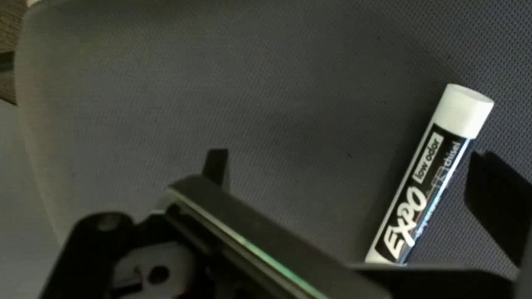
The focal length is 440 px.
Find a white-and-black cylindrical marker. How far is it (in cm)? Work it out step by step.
Position in the image: (464, 105)
Edge pixels: (407, 169), (444, 188)
Apparent span = √((444 − 407)² + (188 − 169)²) = 42 px
Real span ≈ 1.8 cm
Depth = focal length × real span / apparent span = 440 × 1.8 / 42 = 18.9 cm
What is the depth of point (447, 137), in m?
0.19
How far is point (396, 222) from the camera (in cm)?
20.4
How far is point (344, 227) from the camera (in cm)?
21.5
